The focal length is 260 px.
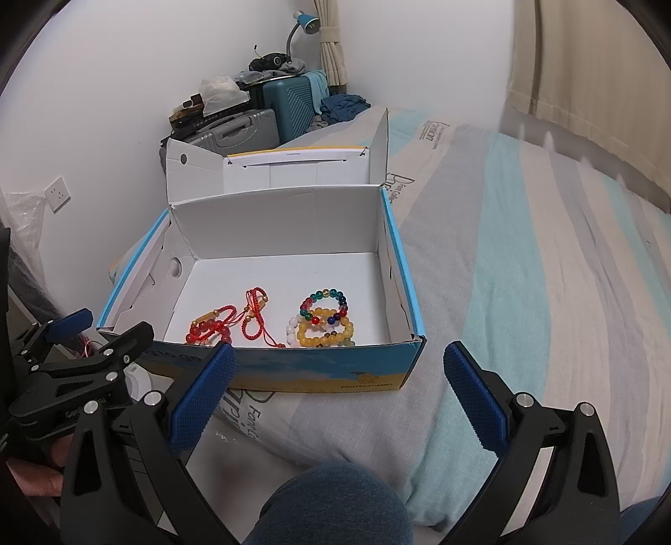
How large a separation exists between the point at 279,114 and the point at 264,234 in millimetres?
824

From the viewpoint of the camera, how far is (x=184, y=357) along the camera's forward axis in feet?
0.646

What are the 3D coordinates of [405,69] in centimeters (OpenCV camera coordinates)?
(30.5, -99.9, 94.9)

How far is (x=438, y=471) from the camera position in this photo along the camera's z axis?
19.4 centimetres

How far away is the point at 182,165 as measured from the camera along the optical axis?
0.368 meters

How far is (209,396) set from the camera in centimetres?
7.7

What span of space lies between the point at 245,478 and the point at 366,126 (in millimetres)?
1381

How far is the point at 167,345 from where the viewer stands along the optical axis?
181 millimetres

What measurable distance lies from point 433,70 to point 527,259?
1064mm

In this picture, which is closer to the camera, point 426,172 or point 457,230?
point 457,230

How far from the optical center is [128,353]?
0.114 m

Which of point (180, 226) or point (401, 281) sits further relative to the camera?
point (180, 226)

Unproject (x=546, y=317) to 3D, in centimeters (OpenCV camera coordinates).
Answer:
(31.3, 6.9, 30.2)

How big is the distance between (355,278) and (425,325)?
12.3 cm

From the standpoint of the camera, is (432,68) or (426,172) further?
(432,68)

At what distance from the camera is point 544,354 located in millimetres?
264

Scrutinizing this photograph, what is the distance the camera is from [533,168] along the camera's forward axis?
704mm

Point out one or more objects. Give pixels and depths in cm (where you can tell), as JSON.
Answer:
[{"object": "red cord bracelet", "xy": [254, 315]}, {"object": "striped bed cover", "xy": [524, 260], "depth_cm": 39.5}, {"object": "red bead bracelet", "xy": [206, 333]}, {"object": "open cardboard box", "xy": [399, 268], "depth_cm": 24.0}]
